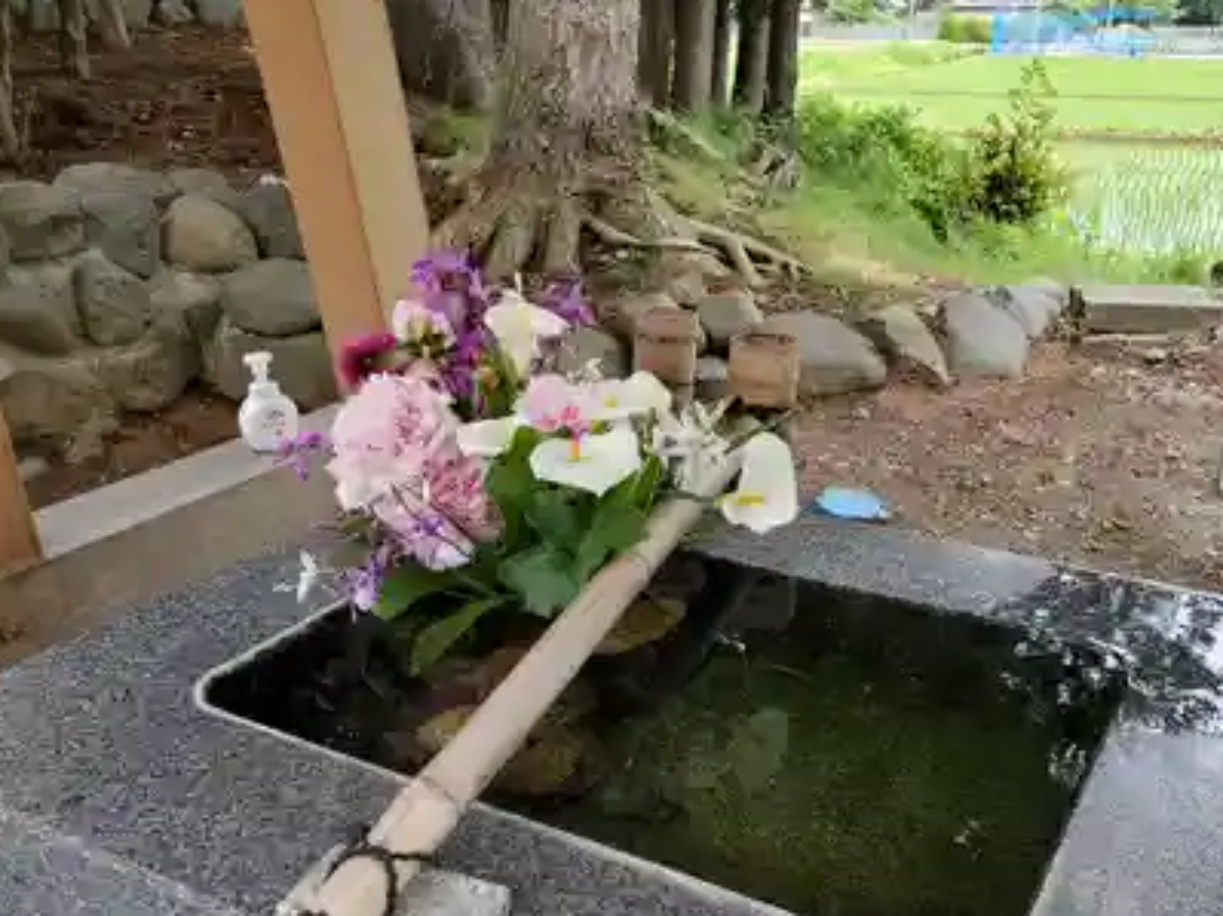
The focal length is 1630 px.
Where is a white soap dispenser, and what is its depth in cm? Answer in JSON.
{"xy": [265, 408], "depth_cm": 246.3}
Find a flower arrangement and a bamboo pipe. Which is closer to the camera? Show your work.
Flower arrangement: at (507, 458), depth ≈ 167.2 cm
Bamboo pipe: at (458, 773), depth ≈ 148.4 cm
Comparison: 148.4 < 167.2
Closer to the camera: bamboo pipe
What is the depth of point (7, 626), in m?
2.383
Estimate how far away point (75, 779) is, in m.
1.618
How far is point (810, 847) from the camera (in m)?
1.652
